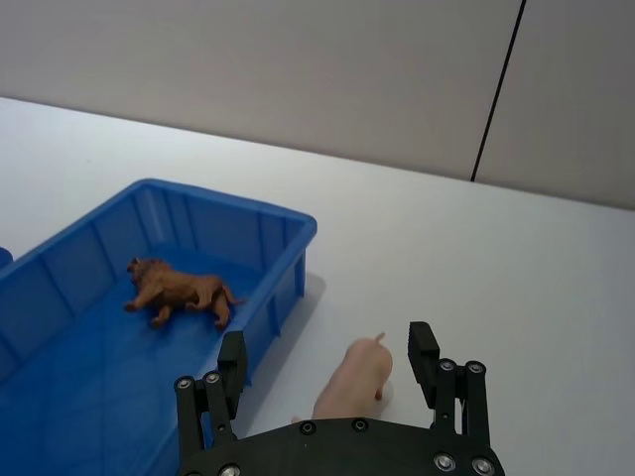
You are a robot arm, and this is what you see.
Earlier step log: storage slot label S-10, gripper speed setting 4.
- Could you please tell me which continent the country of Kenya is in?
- Kenya is in Africa.
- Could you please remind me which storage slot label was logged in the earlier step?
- S-10
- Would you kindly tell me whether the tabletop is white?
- Yes, the tabletop is white.
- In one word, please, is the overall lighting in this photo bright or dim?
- Dim
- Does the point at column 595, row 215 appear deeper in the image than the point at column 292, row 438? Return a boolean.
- true
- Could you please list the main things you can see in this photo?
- Blue bin, two toy animals, black gripper, white table
